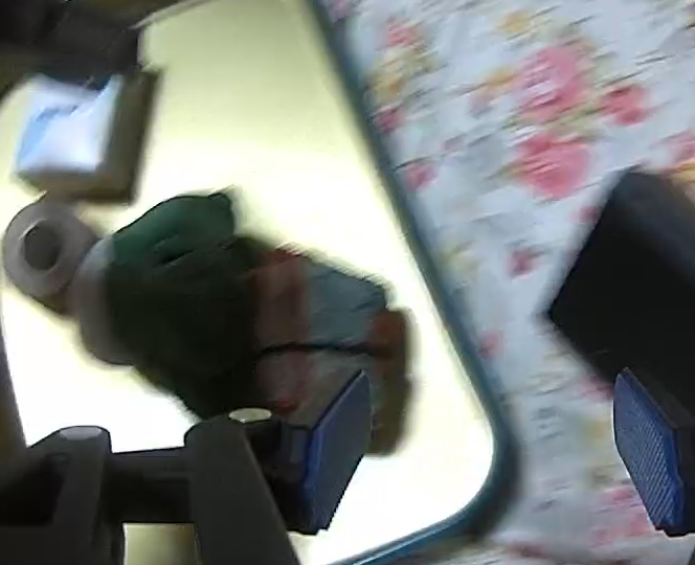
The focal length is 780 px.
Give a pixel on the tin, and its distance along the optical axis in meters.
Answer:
[439,299], 0.292 meters

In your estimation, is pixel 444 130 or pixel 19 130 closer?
pixel 444 130

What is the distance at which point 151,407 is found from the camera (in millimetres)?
312

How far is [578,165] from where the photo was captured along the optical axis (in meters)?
0.250

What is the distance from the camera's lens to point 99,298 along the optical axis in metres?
0.275

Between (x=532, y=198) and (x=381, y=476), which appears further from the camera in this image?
(x=381, y=476)

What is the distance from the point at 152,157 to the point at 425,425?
0.174 meters

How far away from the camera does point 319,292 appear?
264mm

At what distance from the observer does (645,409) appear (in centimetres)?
10.7

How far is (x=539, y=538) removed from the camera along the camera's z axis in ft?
0.841

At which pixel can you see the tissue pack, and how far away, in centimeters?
[67, 137], 33.3 centimeters

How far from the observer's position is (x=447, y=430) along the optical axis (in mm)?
284

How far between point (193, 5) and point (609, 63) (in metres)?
0.222

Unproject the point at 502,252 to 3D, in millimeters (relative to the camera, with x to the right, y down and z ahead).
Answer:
(53, -10, 264)

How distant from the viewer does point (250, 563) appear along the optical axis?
67mm

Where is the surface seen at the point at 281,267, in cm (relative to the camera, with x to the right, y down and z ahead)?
(-2.3, -0.5, 26.6)

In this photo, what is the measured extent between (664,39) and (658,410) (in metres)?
0.195

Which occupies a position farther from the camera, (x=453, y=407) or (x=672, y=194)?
(x=453, y=407)

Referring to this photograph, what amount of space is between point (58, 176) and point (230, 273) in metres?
0.115
